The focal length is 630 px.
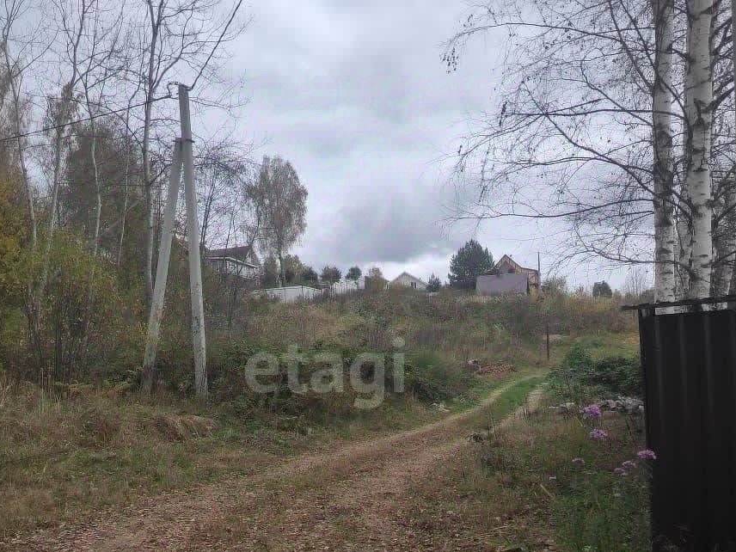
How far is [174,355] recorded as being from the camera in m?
12.6

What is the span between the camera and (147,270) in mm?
17034

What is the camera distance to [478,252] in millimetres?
51114

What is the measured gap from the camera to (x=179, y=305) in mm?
16234

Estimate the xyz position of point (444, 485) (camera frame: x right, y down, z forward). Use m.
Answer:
(0.83, 2.30, 7.02)

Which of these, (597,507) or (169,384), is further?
(169,384)

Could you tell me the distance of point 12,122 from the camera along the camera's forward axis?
61.7 ft

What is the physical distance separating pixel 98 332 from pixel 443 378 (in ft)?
27.7

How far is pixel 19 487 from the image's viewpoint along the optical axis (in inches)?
258

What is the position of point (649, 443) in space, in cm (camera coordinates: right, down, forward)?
(191, 114, 445)

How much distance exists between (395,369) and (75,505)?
29.4 feet

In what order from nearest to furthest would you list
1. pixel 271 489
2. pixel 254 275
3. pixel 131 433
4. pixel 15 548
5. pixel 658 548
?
pixel 658 548
pixel 15 548
pixel 271 489
pixel 131 433
pixel 254 275

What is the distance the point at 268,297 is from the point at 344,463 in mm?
24137

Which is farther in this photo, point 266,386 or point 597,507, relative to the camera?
point 266,386

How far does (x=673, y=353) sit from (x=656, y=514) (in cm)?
108

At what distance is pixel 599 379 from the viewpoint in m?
12.6

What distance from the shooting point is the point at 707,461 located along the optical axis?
13.7ft

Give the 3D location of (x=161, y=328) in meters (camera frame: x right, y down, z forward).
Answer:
(-4.36, 1.12, 13.05)

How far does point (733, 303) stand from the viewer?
4.17 metres

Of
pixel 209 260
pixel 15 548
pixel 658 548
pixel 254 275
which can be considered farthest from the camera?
pixel 254 275

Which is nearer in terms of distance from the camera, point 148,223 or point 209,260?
point 148,223

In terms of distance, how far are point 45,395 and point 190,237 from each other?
3.70 m

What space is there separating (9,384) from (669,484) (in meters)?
9.61
